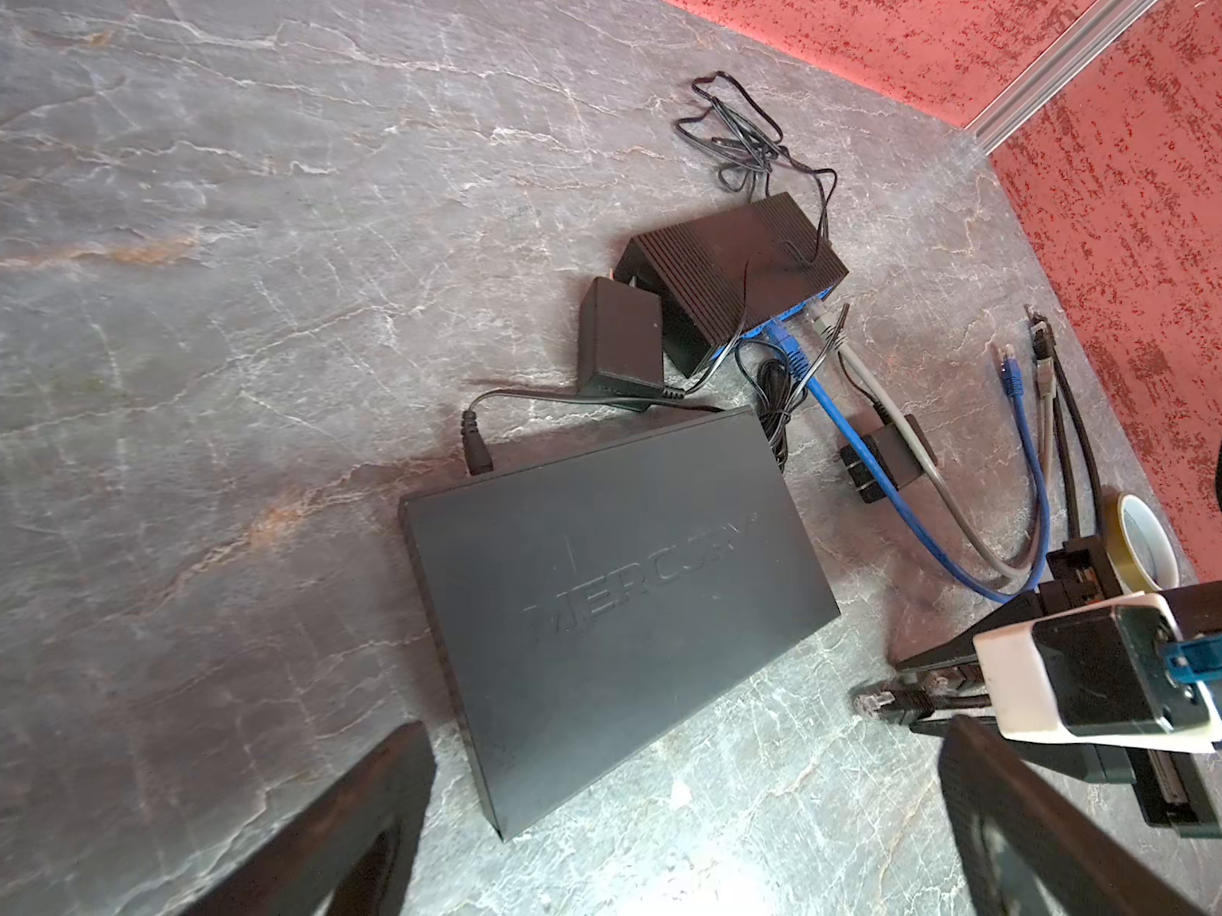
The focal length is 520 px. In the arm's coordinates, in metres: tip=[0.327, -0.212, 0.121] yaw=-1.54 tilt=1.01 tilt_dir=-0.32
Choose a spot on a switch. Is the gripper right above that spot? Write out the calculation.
Switch: at (617, 585)
Spot straight below the gripper: (547, 743)
Gap right in the image ≈ 0.019 m
Gap up in the image ≈ 0.047 m
Image right, in the arm's axes = (cos(yaw), sin(yaw)) = (cos(-1.54), sin(-1.54)) = (0.031, -1.000)
Image up, in the arm's axes = (-sin(yaw), cos(yaw)) = (1.000, 0.031)
Move = gap right * image right + gap up * image up = 0.019 * (0.031, -1.000) + 0.047 * (1.000, 0.031) = (0.048, -0.018) m
Target = tip + move = (0.327, -0.212) + (0.048, -0.018) = (0.375, -0.230) m
Distance to move = sqrt(0.048^2 + (-0.018)^2) = 0.051 m
Lined up (within 0.02 m)? 0.051 >= 0.02, so no
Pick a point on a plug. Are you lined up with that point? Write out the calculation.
Plug: at (883, 702)
Spot straight below the gripper: (547, 743)
Gap right in the image ≈ 0.178 m
Gap up in the image ≈ 0.013 m
Image right, in the arm's axes = (cos(yaw), sin(yaw)) = (cos(-1.54), sin(-1.54)) = (0.031, -1.000)
Image up, in the arm's axes = (-sin(yaw), cos(yaw)) = (1.000, 0.031)
Move = gap right * image right + gap up * image up = 0.178 * (0.031, -1.000) + 0.013 * (1.000, 0.031) = (0.019, -0.178) m
Target = tip + move = (0.327, -0.212) + (0.019, -0.178) = (0.346, -0.390) m
Distance to move = sqrt(0.019^2 + (-0.178)^2) = 0.179 m
Lined up (within 0.02 m)? 0.179 >= 0.02, so no
